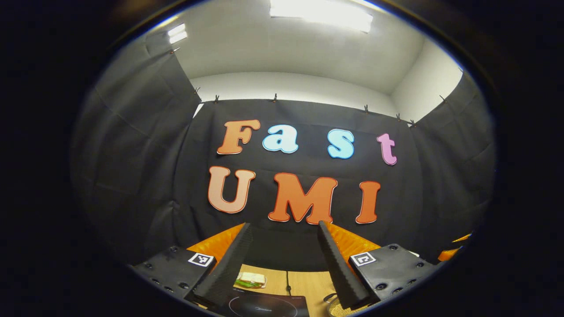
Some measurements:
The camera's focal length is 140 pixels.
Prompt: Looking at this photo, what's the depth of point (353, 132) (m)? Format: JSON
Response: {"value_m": 0.849}

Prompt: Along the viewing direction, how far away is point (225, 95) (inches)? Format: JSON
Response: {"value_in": 79.7}

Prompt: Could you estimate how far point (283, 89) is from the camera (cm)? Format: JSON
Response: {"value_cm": 207.9}

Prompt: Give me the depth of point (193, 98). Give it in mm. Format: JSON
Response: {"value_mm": 901}

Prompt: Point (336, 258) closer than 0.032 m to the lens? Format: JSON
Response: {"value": false}

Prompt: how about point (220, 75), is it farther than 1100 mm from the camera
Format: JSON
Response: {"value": true}

